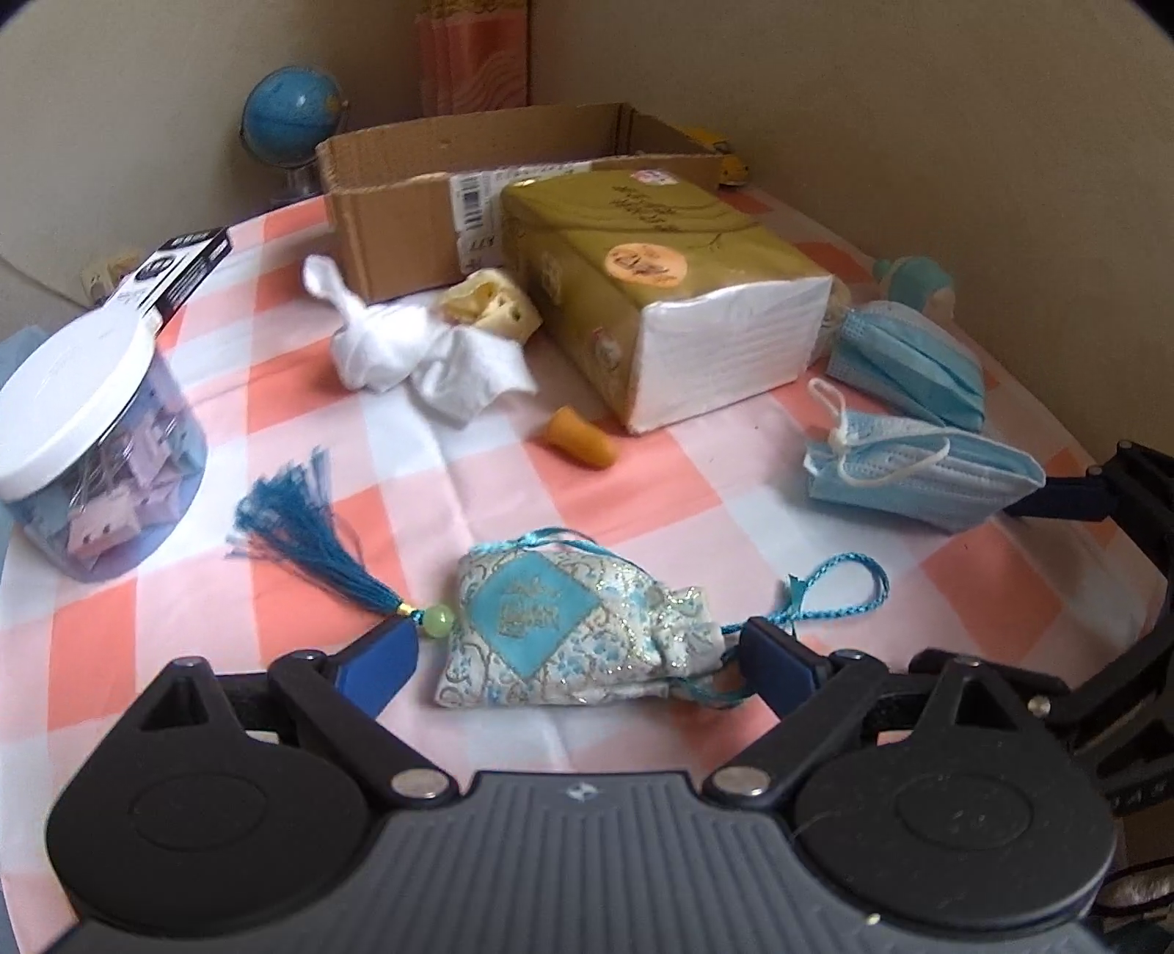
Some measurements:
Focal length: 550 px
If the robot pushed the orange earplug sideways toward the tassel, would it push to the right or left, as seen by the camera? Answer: Left.
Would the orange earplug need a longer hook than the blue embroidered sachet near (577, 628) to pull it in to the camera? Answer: Yes.
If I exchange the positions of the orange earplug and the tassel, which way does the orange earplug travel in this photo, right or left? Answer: Left.
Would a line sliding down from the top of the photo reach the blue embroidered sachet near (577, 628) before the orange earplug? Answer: No.
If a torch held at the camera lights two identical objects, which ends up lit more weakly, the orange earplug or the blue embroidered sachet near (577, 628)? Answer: The orange earplug.
